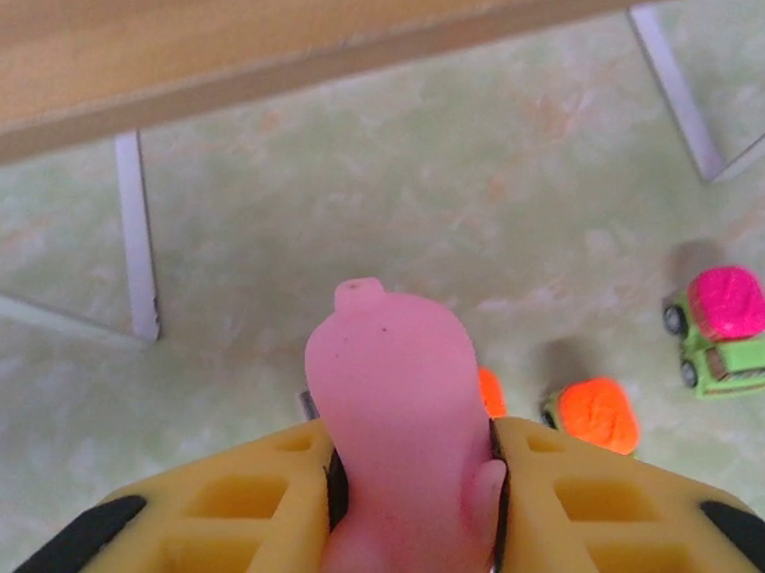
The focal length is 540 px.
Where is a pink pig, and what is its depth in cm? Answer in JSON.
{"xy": [393, 408], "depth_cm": 7.4}
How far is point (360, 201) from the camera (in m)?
0.266
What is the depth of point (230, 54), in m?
0.102
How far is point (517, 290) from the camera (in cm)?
25.0
